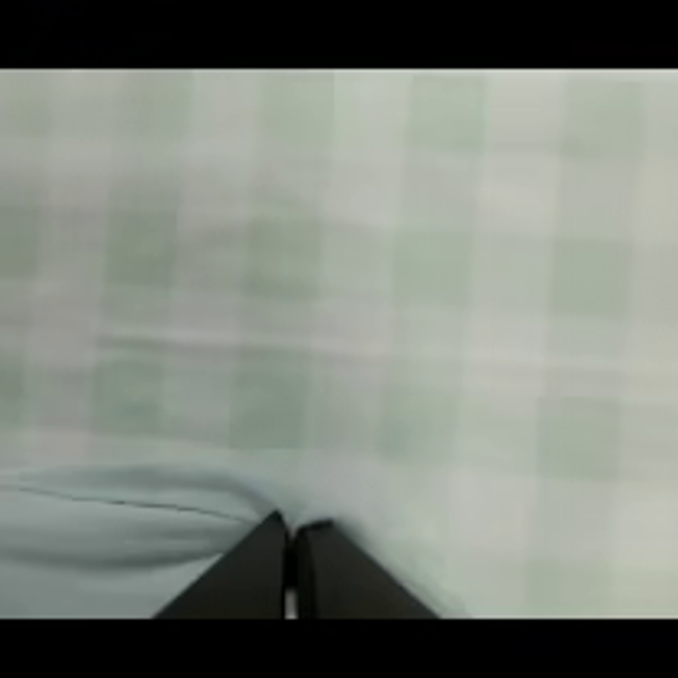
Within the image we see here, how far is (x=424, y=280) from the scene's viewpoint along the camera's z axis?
401 millimetres

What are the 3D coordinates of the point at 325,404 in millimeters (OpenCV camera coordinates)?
(-7, 35, 394)

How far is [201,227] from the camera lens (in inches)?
16.20

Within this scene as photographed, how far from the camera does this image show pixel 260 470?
390mm

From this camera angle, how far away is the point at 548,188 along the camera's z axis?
40.3cm

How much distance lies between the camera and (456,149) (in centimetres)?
40.8

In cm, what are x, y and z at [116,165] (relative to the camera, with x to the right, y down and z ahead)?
(-12.4, -9.7, 41.8)

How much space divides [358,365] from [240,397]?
65 millimetres

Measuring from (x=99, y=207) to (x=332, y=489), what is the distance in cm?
20.1

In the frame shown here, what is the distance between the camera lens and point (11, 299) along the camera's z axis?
0.410 metres

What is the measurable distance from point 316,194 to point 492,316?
4.49 inches

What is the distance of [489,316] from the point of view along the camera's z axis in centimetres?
39.6

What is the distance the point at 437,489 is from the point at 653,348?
0.129m

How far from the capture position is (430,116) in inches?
16.20

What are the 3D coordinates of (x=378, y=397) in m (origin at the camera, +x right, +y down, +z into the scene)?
(0.020, 0.031, 0.393)

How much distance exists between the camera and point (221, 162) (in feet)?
1.364

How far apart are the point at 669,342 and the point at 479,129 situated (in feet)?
0.478

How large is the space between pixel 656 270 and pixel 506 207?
8.1cm
